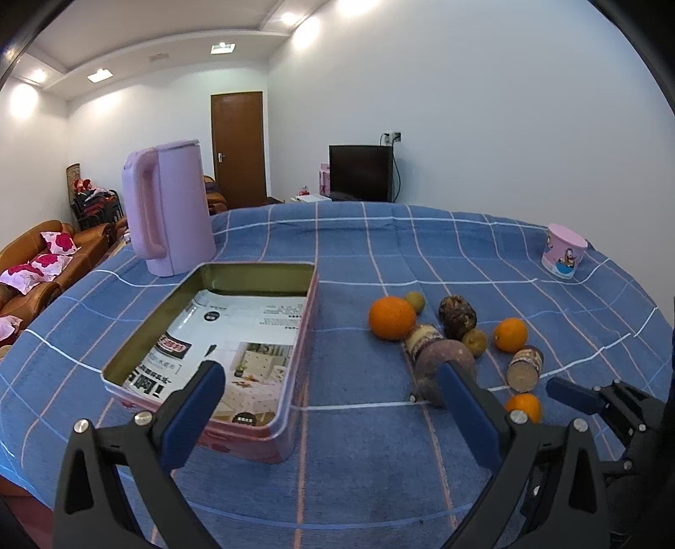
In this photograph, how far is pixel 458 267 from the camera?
38.4 centimetres

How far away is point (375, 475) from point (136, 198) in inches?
15.31

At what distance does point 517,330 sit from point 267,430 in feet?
0.780

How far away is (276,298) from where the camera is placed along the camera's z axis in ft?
0.998

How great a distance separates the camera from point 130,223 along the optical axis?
0.868 feet

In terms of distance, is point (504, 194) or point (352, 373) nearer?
point (352, 373)

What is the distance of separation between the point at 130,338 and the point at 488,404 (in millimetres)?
246

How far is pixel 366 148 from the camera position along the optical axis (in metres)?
1.635

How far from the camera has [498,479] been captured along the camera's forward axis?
0.130ft

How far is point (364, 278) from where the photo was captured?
34.8cm

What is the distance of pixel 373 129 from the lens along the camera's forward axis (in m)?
1.705

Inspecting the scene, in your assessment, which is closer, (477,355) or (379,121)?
(477,355)

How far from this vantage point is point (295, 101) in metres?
2.635

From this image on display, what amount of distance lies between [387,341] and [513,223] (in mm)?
458

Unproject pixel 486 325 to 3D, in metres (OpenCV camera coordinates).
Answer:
(0.179, 0.042, 0.254)

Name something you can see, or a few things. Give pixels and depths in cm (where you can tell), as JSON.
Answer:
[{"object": "pink open tin", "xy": [295, 338]}, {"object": "beet", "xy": [450, 351], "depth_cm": 16.3}, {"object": "tall pink kettle", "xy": [169, 211], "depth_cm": 32.6}, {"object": "pink cartoon cup", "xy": [563, 251]}]

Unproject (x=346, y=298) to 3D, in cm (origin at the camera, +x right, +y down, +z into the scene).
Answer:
(2.0, 1.2, 30.8)
